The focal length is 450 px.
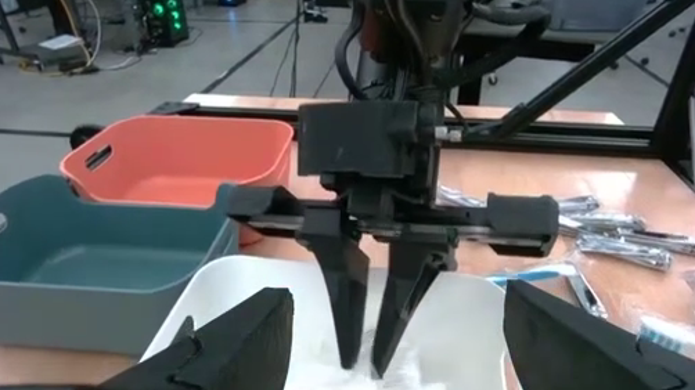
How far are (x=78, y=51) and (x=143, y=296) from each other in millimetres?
4393

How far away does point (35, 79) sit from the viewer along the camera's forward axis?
3657 mm

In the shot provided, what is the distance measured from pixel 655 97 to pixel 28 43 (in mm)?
5121

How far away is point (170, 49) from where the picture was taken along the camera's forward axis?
174.15 inches

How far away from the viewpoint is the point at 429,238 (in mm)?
219

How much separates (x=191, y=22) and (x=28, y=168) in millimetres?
3514

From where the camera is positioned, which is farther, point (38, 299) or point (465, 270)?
point (465, 270)

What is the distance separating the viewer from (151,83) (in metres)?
3.535

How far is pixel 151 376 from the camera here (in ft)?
0.197

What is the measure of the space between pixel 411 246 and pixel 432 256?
0.012 metres

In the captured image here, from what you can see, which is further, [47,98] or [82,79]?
[82,79]

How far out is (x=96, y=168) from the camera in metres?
0.459

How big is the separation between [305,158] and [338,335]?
0.340 feet

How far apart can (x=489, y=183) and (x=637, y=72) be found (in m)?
3.953

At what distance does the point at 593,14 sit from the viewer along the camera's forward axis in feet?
3.097

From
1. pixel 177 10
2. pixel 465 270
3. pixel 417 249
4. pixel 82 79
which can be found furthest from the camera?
pixel 177 10

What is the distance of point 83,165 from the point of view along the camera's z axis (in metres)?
0.441

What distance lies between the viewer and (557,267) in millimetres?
390

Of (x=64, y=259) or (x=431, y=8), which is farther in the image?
(x=64, y=259)

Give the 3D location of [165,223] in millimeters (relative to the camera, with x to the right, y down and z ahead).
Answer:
(-165, 26, 407)

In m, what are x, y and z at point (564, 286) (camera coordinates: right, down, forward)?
(0.187, 0.080, 0.378)

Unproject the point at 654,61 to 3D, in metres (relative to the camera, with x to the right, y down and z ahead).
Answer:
(2.474, -1.075, 3.595)

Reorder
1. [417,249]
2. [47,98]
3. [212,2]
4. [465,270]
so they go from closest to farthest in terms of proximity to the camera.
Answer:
1. [417,249]
2. [465,270]
3. [47,98]
4. [212,2]
